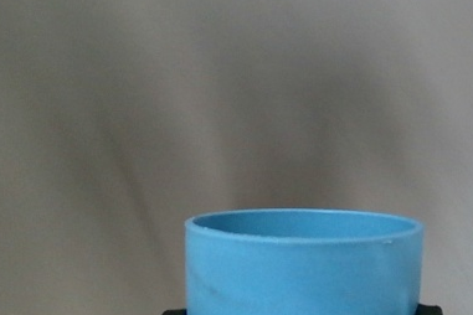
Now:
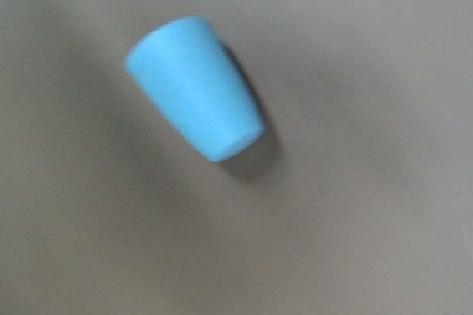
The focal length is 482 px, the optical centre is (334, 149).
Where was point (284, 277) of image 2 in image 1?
[112, 186]
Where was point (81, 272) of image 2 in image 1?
out of view
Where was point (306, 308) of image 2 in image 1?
[128, 229]
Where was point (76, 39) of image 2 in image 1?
out of view
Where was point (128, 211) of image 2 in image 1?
out of view
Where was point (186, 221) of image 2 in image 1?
[14, 96]
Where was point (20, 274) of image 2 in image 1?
out of view
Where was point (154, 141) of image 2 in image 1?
out of view
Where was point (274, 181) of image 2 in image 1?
[126, 68]
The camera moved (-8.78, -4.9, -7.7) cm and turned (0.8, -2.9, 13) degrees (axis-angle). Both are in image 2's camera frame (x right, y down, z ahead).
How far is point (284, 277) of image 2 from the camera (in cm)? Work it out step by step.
Match in image 1: (112, 186)
Lens distortion: small
Without the rotation = (112, 186) rotated by (-0.8, 2.9, -13) degrees = (155, 237)
Parallax in x = 155 − 284 = -129 px
Pixels from centre = 155 − 334 = -179 px
Depth = (focal length × move right − pixels from centre × move ahead) ÷ parallax = (482 × (-8.78) − (-179) × (-7.7)) ÷ (-129) = (-4231.96 − 1378.3) ÷ (-129) = -5610.26 ÷ (-129) = 43.5 cm
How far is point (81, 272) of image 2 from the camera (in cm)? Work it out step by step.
Match in image 1: out of view, so can't triangulate
Depth ≈ 47.8 cm
